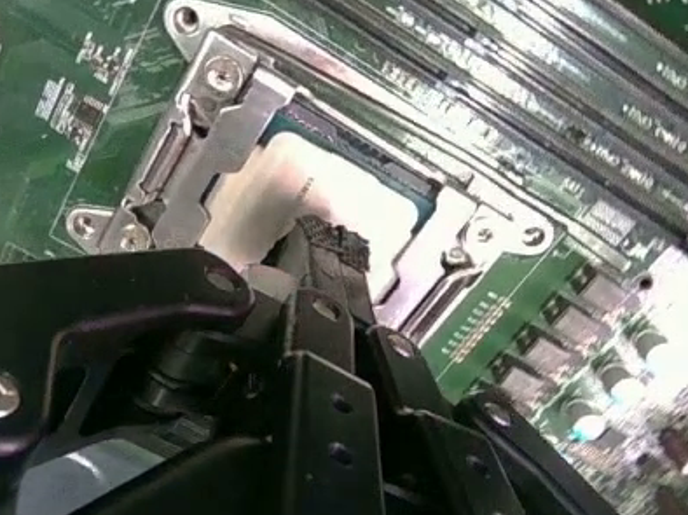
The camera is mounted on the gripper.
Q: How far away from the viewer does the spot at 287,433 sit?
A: That's 81 millimeters.
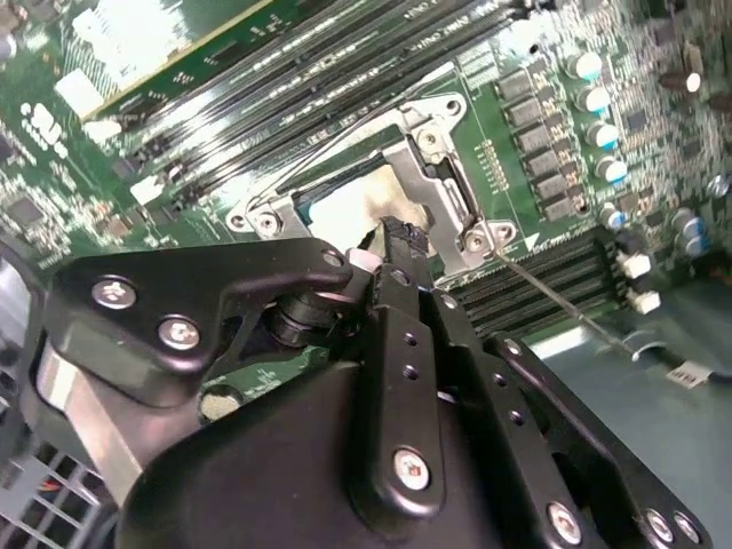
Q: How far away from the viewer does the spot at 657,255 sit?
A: That's 195 millimeters.
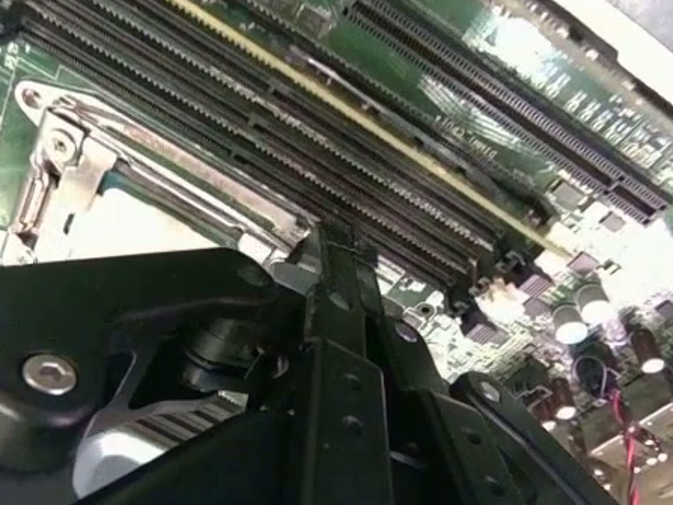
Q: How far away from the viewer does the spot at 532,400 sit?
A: That's 185 millimeters.
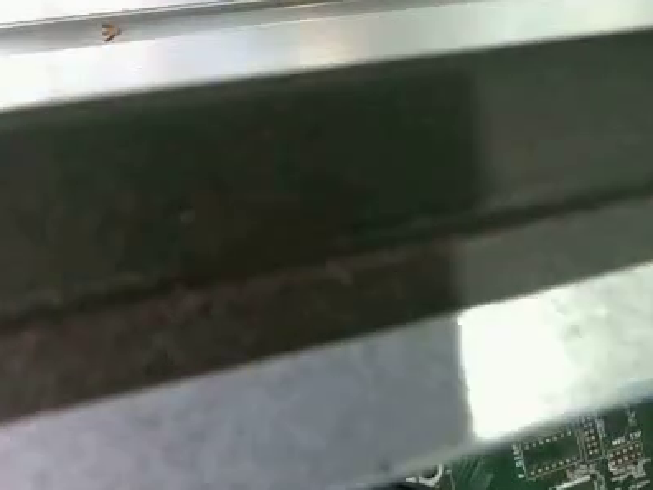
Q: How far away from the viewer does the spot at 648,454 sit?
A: That's 214 millimeters.
